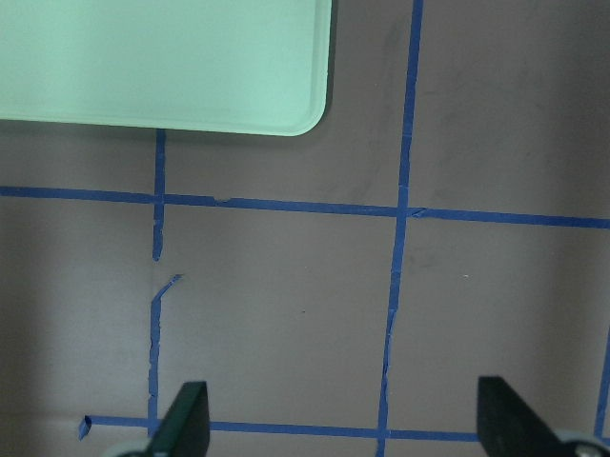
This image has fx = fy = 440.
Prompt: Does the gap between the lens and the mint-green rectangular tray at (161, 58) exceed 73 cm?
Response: No

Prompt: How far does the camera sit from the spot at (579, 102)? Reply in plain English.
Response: Close to 43.4 cm.

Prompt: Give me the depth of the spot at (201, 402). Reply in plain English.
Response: I'd say 13.6 cm.

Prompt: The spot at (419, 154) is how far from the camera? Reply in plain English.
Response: Around 43.7 cm.

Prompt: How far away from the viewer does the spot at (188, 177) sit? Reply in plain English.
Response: 43.5 cm or so.

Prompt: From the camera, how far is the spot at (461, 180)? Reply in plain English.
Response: The camera is 44.1 cm from the spot at (461, 180).

